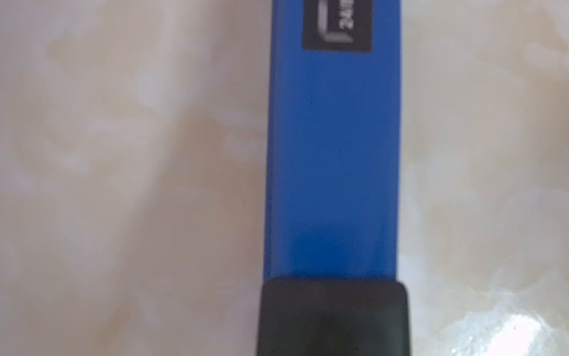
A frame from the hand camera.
Estimate, in the real 3D scene, the distance from the spot at (379, 61) to the spot at (298, 35). Answer in a sentence.
Answer: The distance is about 0.6in.
Please determine how far apart the spot at (307, 348) and the spot at (34, 213) are. Tell me briefly.
Answer: 3.8in or so.
Identify the one closer to the camera: the spot at (145, 252) or the spot at (307, 348). Answer in a sentence.
Answer: It looks like the spot at (307, 348) is nearer.
